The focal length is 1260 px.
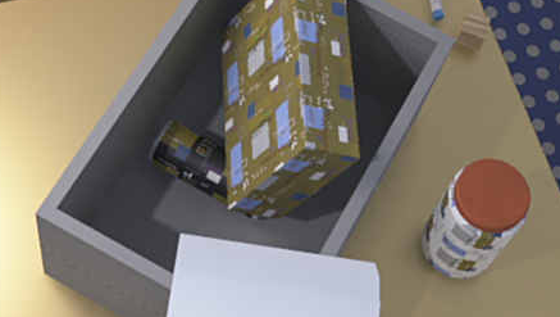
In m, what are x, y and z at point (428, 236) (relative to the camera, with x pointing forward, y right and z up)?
(1.346, 0.158, -0.083)

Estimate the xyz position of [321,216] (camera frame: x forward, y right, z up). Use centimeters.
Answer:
(137.7, 4.5, -6.3)

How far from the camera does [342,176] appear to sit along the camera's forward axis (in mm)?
1399

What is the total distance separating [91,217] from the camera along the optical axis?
132.5cm

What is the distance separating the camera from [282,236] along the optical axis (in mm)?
1361

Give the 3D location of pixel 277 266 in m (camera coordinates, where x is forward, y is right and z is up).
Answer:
(0.526, -0.001, -0.045)

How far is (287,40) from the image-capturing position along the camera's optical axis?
1238 mm

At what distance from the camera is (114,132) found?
1.230 m

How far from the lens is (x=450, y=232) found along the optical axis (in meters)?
1.285

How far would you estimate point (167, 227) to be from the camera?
1.349 meters

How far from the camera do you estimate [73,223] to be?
116.2cm

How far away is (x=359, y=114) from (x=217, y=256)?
0.920 meters

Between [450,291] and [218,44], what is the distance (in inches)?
15.13

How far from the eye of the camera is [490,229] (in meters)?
1.240
